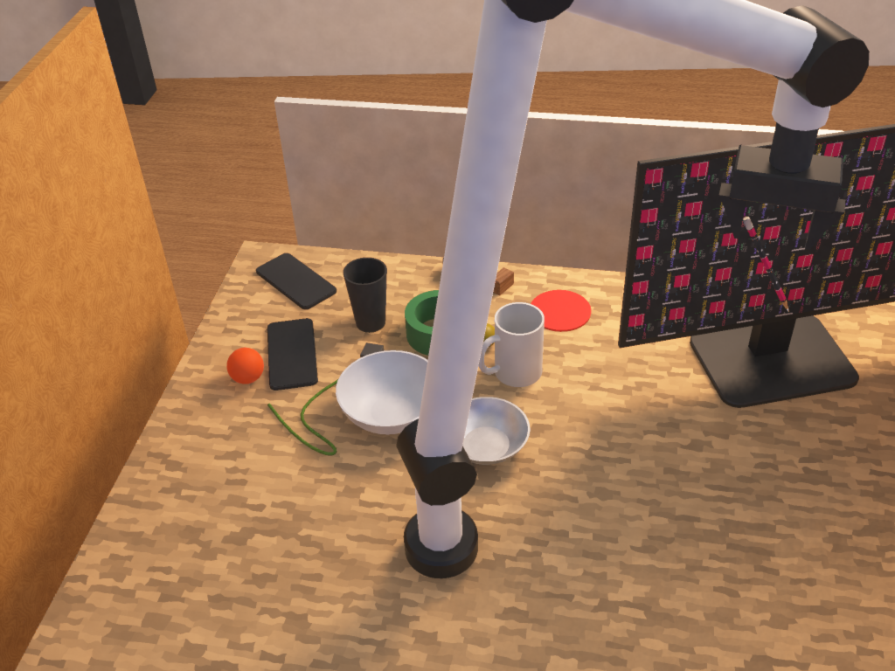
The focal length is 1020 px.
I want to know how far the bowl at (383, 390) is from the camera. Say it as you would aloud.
One hundred fifty-six centimetres.

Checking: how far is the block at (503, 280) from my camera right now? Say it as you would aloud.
One hundred seventy-one centimetres.

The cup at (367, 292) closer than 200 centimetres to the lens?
Yes.

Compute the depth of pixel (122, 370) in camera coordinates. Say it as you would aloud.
One hundred eighty-two centimetres.

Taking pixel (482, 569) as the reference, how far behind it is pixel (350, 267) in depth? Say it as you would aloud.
Thirty-one centimetres.

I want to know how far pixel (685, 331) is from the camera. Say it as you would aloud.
One hundred fifty centimetres.

